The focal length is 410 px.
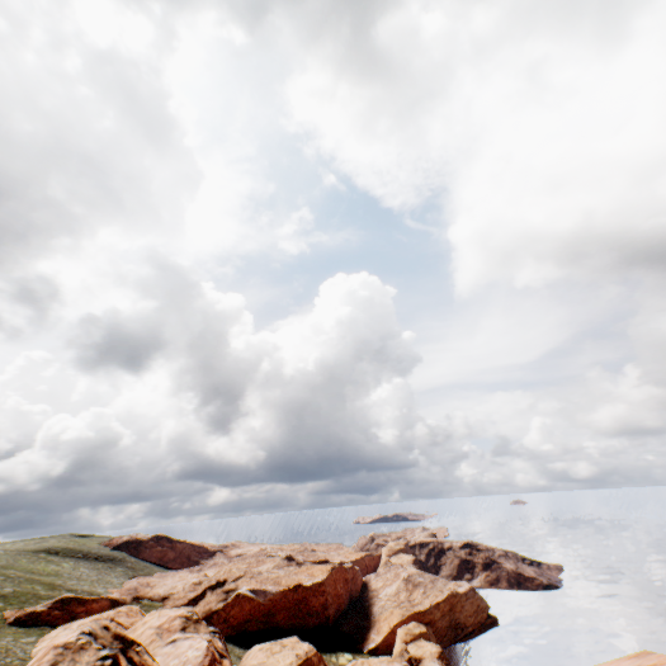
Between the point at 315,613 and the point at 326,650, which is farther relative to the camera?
the point at 315,613

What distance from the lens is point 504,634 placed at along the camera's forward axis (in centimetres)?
6984

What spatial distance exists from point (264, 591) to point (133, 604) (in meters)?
20.4

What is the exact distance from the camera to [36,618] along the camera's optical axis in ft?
164

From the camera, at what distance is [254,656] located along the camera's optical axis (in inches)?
1941

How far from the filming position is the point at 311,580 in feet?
234

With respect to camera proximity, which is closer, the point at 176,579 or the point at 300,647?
the point at 300,647

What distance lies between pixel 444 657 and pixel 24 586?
60969 mm

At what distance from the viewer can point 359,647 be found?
63.8 meters

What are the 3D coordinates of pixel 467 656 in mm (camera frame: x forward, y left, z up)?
(62833, -20464, -49872)

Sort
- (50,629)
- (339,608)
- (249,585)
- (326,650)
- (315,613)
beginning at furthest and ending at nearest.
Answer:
(339,608), (315,613), (249,585), (326,650), (50,629)

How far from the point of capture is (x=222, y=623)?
2335 inches

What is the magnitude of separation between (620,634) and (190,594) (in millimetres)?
70178

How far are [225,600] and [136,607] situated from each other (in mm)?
12389

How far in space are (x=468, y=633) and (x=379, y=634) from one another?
1602 centimetres

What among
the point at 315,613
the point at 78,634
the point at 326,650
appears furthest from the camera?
the point at 315,613

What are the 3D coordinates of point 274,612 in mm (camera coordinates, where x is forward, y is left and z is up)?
(64462, 9315, -44448)

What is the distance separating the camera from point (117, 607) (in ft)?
196

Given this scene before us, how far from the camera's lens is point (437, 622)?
66426 millimetres

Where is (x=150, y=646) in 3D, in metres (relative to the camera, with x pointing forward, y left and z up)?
(43.28, 19.46, -33.54)

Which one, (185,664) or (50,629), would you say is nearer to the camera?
(185,664)

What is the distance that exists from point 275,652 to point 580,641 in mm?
49844

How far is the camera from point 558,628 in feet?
232
